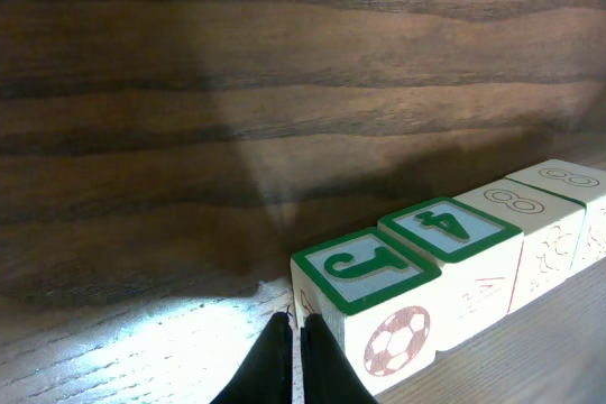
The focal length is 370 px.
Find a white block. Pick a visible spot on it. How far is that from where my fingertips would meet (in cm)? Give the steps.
Where the fingertips would meet: pixel (294, 331), depth ≈ 9.5 cm
White block: pixel (548, 218), depth ≈ 10.6 cm
Ahead = object depth − fingertip depth = 10.6 − 9.5 = 1.1 cm
Right of the fingertips ≈ 7.5 cm
Down from the fingertips ≈ -2.9 cm
Straight-line distance = √(ahead² + right² + down²) = √(1.1² + 7.5² + (-2.9)²) = 8.1 cm
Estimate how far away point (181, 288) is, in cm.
9.2
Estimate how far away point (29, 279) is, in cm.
7.5
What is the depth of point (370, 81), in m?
0.097
